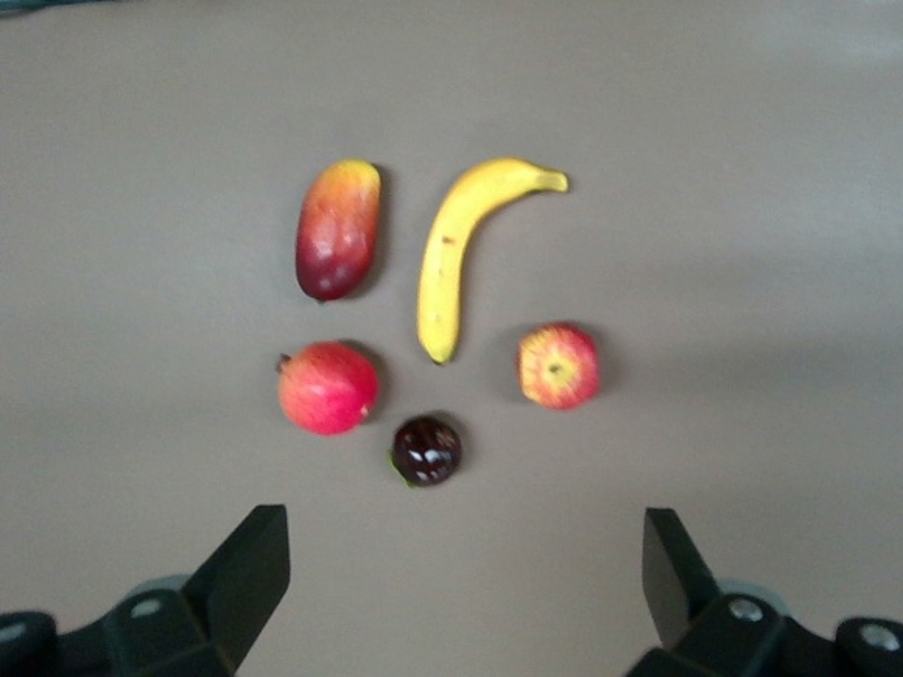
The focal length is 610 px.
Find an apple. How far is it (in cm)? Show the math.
Position in the image: (558, 354)
Edges: (558, 322), (558, 408)
Size in pixels = 408 - 322 = 86 px
Real size ~ 6.7 cm
Depth = focal length * real size / size in pixels = 610 * 6.7 / 86 = 47.5 cm
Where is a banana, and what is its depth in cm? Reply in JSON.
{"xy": [495, 182], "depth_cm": 49.1}
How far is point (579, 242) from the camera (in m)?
0.52
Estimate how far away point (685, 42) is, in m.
0.51
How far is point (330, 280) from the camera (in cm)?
49.5
